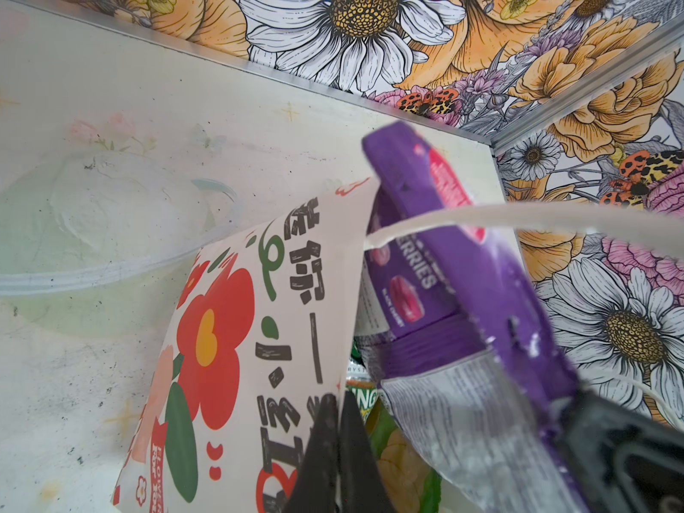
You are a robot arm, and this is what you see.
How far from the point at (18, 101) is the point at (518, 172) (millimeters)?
Approx. 982 mm.

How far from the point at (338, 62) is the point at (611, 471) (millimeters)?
Approx. 573 mm.

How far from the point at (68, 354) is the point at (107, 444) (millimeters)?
Approx. 86 mm.

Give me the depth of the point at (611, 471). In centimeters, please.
Approx. 7.9 cm.

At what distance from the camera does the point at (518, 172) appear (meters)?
Approx. 0.807 m.

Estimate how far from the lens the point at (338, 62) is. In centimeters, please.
Approx. 50.3 cm.

